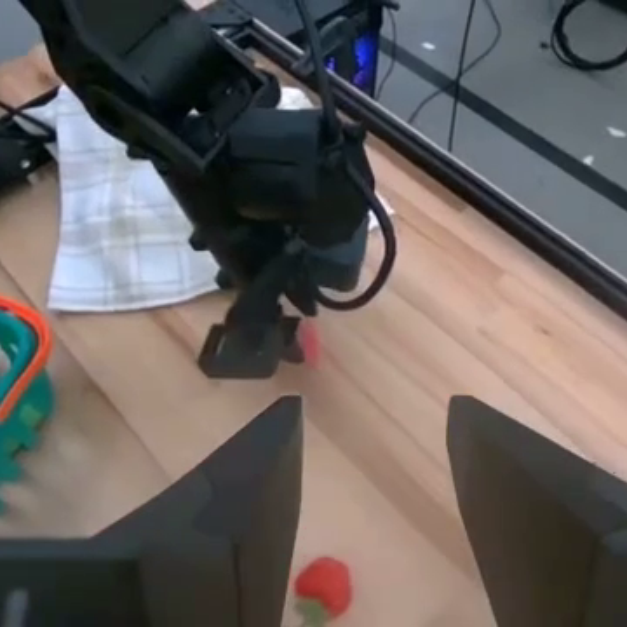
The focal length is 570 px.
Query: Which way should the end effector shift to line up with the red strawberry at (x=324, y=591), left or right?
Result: Left
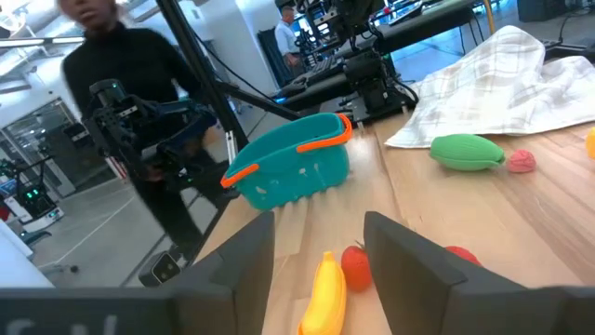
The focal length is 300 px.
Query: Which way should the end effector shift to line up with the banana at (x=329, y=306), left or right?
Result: Right
